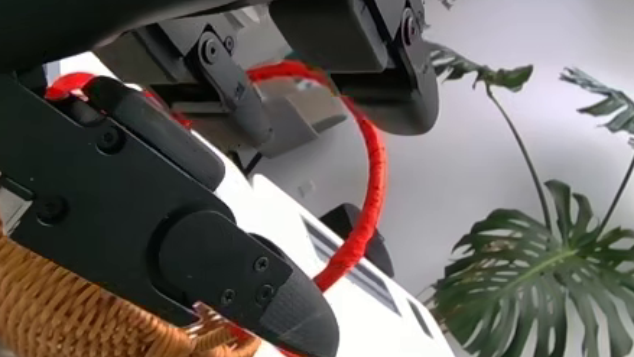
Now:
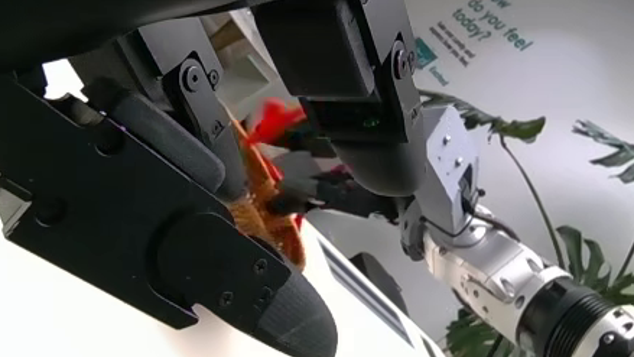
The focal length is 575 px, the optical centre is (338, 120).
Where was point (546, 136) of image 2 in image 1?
[533, 84]
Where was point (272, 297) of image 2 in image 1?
on the gripper
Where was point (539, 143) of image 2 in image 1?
[525, 92]
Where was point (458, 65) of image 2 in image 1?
[441, 8]
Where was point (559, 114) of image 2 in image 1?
[545, 61]
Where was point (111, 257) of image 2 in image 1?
on the gripper
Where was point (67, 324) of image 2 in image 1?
out of view
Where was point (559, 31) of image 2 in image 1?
out of view
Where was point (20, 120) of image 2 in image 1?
on the gripper
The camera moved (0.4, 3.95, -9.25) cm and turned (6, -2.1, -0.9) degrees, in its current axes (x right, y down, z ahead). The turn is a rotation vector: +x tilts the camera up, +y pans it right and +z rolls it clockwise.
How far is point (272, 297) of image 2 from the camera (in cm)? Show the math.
Same point in image 1: it moves with the camera, so can't triangulate
Depth ≈ 11.1 cm
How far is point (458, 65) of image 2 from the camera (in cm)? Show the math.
Same point in image 1: (441, 8)
Lens distortion: small
With the camera's turn undone = (441, 8) rotated by (-6, 2.1, 0.9) degrees = (463, 71)
Shift in y = 71 − 65 = 6 px, too small to triangulate
Depth ≈ 356.4 cm
